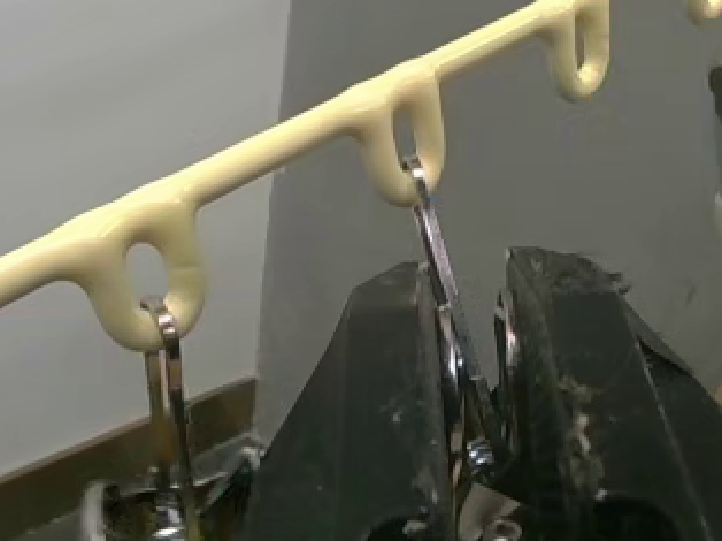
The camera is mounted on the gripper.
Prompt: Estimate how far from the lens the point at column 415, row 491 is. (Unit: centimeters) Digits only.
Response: 7

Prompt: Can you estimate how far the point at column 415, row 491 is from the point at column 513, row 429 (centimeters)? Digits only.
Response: 2

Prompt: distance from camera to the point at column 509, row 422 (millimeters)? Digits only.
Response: 87

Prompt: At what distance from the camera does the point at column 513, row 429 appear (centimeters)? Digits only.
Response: 9

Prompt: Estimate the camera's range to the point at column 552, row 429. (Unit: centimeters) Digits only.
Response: 7

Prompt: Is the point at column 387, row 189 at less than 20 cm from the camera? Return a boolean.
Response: true

